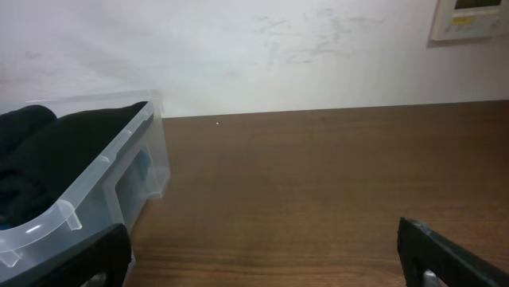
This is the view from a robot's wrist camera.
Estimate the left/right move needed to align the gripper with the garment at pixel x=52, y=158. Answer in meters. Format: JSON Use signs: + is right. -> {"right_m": -0.185}
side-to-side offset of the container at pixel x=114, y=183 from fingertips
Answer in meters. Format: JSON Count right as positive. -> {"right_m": -0.135}
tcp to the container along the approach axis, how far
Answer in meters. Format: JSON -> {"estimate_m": 0.137}
